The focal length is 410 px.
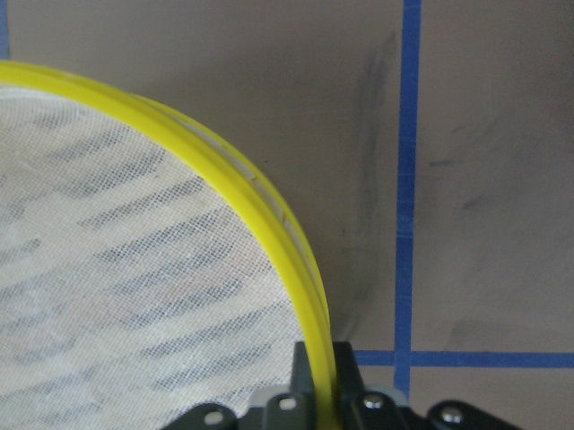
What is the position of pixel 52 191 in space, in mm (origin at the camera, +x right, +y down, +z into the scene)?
(-91, -8, 156)

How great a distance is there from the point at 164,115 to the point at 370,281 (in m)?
0.171

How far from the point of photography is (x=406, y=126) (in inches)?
9.38

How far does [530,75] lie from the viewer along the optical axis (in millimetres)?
231

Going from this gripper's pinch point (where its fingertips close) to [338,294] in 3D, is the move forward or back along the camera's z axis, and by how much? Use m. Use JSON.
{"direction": "forward", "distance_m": 0.094}

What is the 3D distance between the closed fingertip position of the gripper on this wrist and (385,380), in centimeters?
11.8

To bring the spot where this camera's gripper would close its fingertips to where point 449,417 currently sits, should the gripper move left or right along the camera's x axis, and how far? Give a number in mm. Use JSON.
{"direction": "right", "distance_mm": 29}

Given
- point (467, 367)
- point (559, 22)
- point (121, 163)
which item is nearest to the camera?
point (121, 163)

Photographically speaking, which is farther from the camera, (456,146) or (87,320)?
(456,146)

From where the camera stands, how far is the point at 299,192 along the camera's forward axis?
0.809ft

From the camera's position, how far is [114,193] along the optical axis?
0.155 m

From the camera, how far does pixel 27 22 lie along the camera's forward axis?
0.799 ft

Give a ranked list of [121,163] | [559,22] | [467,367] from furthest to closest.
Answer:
[467,367] > [559,22] > [121,163]

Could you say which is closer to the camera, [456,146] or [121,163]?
[121,163]

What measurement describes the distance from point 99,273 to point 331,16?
181 mm

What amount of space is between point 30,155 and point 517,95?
9.50 inches

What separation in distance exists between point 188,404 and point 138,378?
0.075 ft

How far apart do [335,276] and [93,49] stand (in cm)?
19.7

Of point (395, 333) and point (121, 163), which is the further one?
point (395, 333)

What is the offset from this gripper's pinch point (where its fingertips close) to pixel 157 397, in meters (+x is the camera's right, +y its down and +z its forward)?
(-0.065, 0.015, 0.007)

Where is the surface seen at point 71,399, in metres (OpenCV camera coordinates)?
(-0.091, 0.077, 0.170)

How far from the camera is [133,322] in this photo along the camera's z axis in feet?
0.543

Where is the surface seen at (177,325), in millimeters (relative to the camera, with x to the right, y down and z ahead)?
(-45, 45, 163)

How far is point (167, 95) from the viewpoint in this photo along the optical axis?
0.244m

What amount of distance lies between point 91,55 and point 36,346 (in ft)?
0.545

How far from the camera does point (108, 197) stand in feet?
0.511

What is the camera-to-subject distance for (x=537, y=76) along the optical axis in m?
0.230
